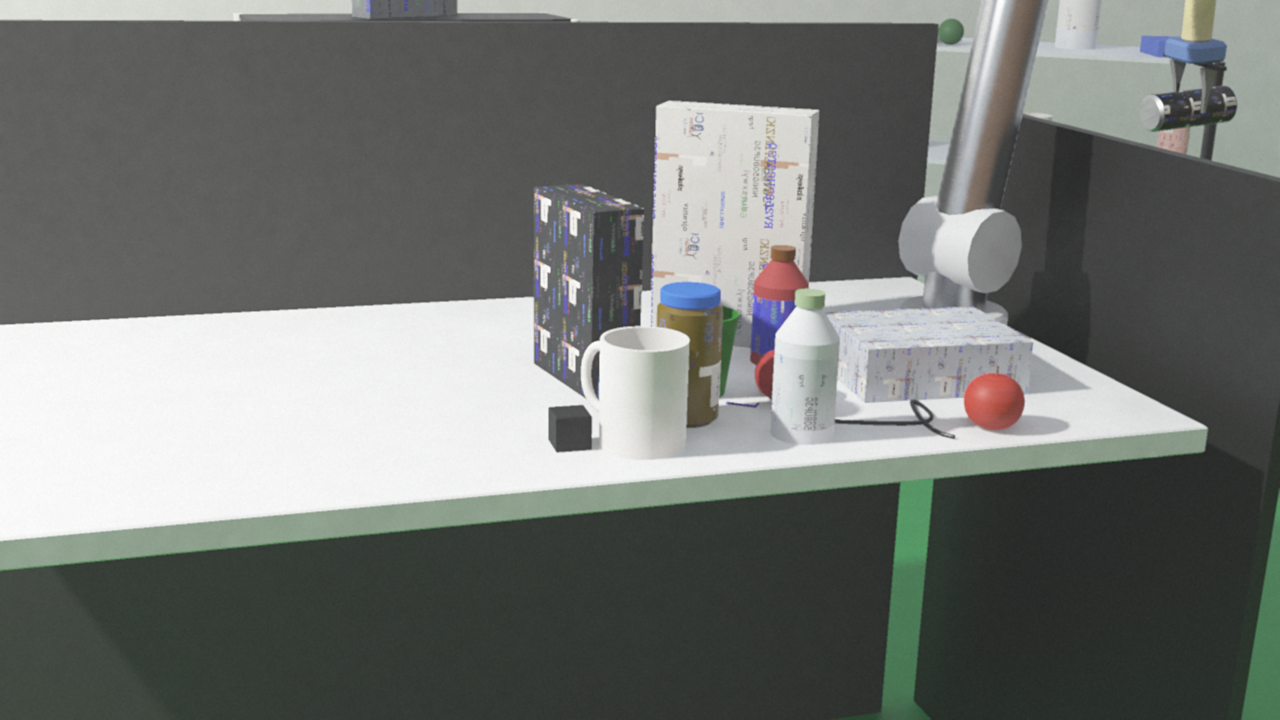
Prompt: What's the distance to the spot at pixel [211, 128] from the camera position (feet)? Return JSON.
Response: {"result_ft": 6.0}

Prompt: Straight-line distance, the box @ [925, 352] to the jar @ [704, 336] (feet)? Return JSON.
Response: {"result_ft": 0.9}

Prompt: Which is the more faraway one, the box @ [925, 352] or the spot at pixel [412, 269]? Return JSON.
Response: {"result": "spot at pixel [412, 269]"}

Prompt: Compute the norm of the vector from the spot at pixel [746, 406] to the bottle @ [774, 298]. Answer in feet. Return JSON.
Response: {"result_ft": 0.6}

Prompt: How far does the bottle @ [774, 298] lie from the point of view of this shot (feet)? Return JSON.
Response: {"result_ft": 5.6}

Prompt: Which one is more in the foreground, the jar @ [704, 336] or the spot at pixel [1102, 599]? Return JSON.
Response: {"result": "jar @ [704, 336]"}

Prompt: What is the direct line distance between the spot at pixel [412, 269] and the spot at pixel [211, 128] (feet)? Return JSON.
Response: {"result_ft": 1.0}

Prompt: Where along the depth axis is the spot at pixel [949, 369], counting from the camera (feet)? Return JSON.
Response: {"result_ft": 5.3}

